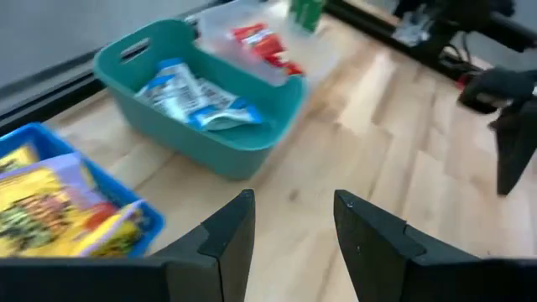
**Question:** Need depth of the teal bin located at [186, 135] from the camera. In cm, please. Answer in JSON.
**Answer:** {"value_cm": 25.9}

**Question:** does the tool need to go right to center on the teal bin located at [186, 135]
Answer in JSON.
**Answer:** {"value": false}

